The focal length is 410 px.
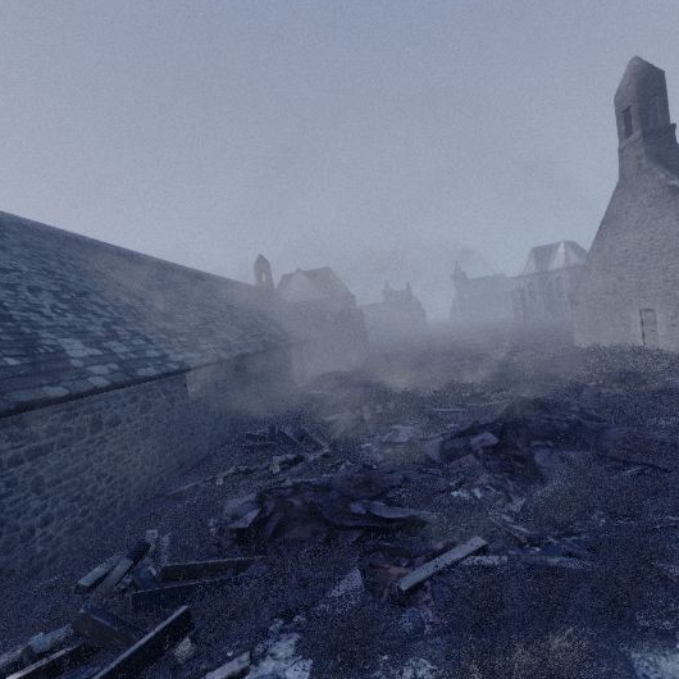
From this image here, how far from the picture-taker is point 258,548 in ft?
19.7

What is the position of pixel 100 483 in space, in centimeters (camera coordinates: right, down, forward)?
(-478, 289, 796)

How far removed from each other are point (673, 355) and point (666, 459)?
11.2m

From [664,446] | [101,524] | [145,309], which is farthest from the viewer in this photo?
[145,309]

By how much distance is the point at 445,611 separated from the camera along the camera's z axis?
422 centimetres

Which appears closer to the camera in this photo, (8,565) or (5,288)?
(8,565)

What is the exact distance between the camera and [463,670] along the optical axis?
3236 millimetres

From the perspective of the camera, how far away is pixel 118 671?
145 inches

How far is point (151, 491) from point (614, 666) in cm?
919

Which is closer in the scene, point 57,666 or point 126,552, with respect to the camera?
point 57,666

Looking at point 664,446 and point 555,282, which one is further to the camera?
point 555,282

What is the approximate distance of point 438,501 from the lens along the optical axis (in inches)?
261

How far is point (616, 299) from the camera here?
2162 centimetres

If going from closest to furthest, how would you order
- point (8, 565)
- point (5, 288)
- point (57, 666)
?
1. point (57, 666)
2. point (8, 565)
3. point (5, 288)

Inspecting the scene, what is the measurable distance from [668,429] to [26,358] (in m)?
12.4

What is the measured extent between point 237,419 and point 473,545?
38.6 feet

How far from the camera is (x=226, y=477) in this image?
8970mm

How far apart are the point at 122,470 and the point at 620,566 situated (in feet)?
28.9

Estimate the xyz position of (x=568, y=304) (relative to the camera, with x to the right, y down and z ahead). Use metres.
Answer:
(35.94, -5.37, 65.82)

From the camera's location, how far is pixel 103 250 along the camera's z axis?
18.7 meters

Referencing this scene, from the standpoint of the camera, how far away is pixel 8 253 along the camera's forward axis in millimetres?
11207

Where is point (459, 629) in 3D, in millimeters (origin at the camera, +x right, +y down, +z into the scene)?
(1182, 2885, 4000)

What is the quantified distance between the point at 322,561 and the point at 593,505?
3.78 metres
